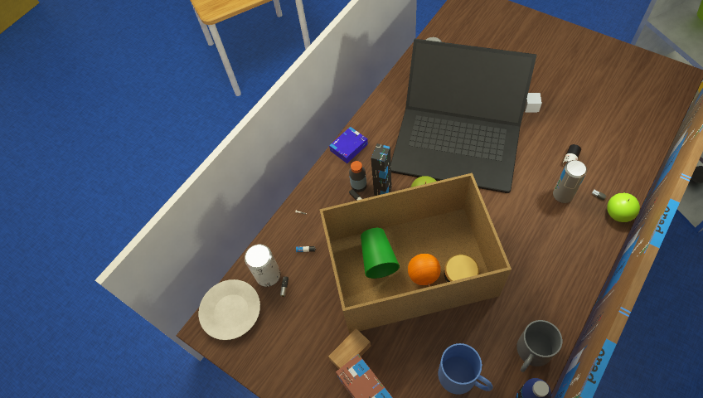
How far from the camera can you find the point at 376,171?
1.398 meters

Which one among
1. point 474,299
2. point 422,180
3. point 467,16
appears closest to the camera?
point 474,299

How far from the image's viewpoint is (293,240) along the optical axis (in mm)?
1479

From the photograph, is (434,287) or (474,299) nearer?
(434,287)

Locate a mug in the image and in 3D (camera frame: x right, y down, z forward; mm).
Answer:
[461, 370], at (253, 394, 1275)

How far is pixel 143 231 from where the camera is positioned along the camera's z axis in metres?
1.388

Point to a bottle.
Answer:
(535, 390)

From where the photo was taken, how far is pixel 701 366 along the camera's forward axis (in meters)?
1.837

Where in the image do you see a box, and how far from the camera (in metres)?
(348, 144), 1.586 metres

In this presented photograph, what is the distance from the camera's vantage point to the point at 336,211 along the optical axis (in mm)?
1338

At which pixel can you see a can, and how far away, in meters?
[569, 181], 1.377 meters

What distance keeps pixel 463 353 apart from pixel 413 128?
666 mm

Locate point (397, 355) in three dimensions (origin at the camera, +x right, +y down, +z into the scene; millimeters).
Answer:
(109, 369, 1307)

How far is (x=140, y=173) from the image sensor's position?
241.1 centimetres

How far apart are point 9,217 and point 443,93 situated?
6.287 ft

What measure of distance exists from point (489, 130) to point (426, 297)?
0.590 m

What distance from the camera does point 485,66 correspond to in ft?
5.052

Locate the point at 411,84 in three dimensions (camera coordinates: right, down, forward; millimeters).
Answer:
(176, -333, 1617)

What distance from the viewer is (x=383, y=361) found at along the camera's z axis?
1.302 metres

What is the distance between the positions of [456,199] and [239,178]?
25.17 inches

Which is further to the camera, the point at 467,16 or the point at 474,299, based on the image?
the point at 467,16
